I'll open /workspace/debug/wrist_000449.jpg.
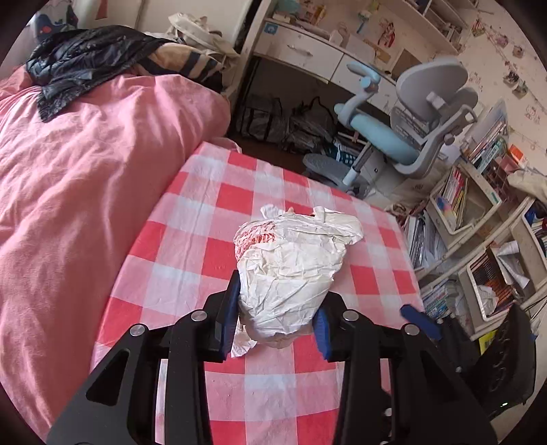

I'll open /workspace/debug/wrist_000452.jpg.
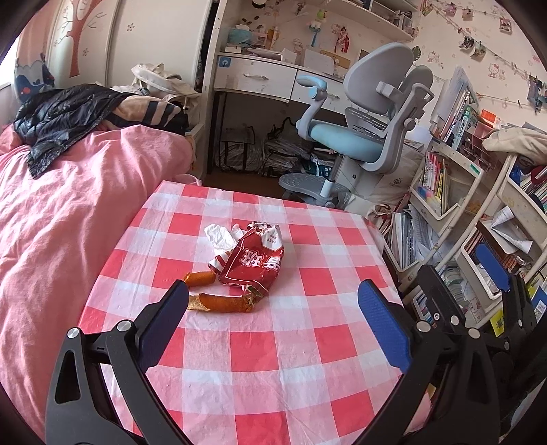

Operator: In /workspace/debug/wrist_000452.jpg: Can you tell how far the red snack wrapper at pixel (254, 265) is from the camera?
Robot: 311 mm or so.
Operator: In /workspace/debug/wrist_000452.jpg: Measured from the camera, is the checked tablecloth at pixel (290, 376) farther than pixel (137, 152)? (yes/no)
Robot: no
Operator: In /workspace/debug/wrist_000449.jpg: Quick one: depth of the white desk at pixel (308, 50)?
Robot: It's roughly 752 mm from the lens.
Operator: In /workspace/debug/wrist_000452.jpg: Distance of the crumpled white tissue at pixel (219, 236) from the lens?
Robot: Maybe 338 mm.
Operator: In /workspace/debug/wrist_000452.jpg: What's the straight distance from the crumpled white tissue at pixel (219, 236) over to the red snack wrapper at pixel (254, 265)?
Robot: I get 78 mm.
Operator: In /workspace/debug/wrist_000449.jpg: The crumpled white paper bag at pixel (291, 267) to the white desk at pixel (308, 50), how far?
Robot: It comes to 1084 mm.
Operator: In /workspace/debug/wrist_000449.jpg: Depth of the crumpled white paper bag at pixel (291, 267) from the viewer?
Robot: It's about 87 mm away.
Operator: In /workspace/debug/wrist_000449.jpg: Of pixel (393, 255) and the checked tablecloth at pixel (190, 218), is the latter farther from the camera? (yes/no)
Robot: no
